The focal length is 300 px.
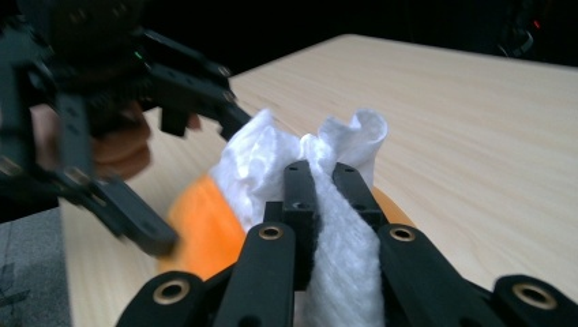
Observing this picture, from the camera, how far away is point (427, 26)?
147.2 centimetres

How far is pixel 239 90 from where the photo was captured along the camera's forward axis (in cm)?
50.3

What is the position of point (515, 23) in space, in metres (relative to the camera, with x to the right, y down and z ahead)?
(1.158, -0.711, 1.498)

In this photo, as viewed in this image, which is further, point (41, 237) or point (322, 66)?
point (41, 237)

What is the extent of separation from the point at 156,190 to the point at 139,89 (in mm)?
175

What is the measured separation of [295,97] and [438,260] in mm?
406

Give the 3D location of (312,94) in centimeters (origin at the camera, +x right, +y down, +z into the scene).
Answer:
(3.6, -10.3, 44.7)

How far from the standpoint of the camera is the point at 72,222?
0.957 ft

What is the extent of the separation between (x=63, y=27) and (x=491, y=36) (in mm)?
1784

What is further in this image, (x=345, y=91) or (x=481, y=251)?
(x=345, y=91)

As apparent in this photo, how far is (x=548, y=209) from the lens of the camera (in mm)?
222

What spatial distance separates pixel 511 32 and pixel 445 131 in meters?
1.657

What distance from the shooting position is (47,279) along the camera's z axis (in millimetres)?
1097

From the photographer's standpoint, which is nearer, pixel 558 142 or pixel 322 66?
pixel 558 142

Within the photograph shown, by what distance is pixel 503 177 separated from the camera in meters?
0.253

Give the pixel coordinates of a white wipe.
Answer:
(321,205)

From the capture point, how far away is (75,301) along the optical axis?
0.720 feet

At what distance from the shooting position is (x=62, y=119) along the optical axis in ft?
0.432
